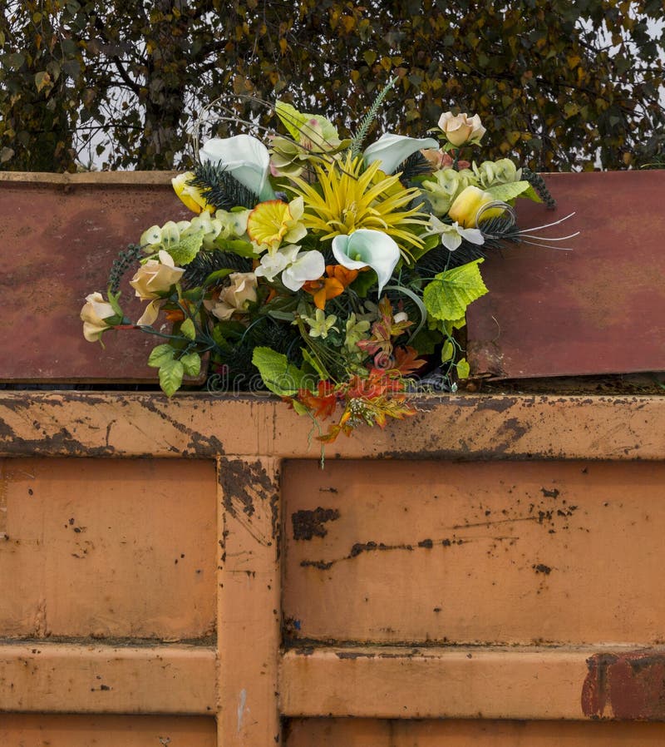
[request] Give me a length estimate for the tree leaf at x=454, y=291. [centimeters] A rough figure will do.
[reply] 8cm
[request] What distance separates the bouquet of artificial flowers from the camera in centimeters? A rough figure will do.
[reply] 137cm
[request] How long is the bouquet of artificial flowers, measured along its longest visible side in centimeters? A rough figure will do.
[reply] 55cm
